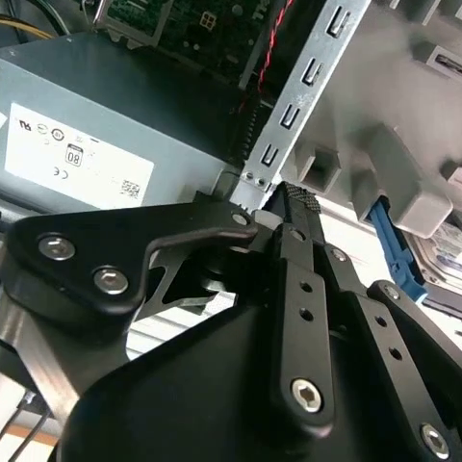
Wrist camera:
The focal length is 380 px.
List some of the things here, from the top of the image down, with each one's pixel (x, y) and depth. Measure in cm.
1. red wire: [280, 16]; 16.3 cm
2. green circuit board: [216, 37]; 29.9 cm
3. blue plastic drive bracket: [398, 259]; 27.9 cm

